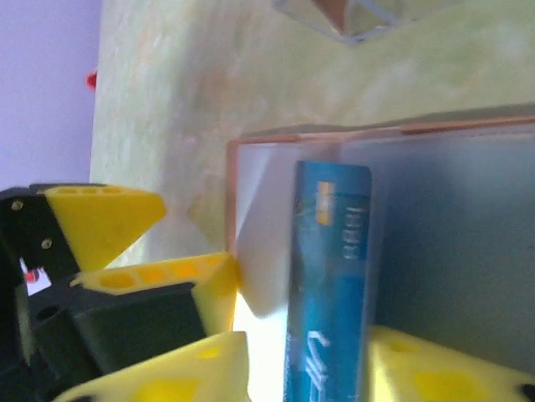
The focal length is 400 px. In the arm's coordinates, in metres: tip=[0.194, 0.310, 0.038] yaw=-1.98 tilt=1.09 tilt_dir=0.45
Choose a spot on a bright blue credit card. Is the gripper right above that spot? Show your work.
Bright blue credit card: at (328, 315)
Where the gripper would land: (305, 347)
Error right in the picture ≈ 0.009 m
Error up in the picture ≈ 0.008 m
Picture right, in the arm's axes = (cos(yaw), sin(yaw)) = (cos(-1.98), sin(-1.98)) = (-0.398, -0.917)
Picture up, in the arm's axes = (-sin(yaw), cos(yaw)) = (0.917, -0.398)
Move = error right × picture right + error up × picture up = 0.009 × (-0.398, -0.917) + 0.008 × (0.917, -0.398) = (0.004, -0.011) m
Goal = tip + move = (0.194, 0.310) + (0.004, -0.011) = (0.198, 0.299) m
Length of the move = √(0.004² + (-0.011)²) = 0.012 m
Lined up (within 0.02 m)? 0.012 < 0.02, so yes
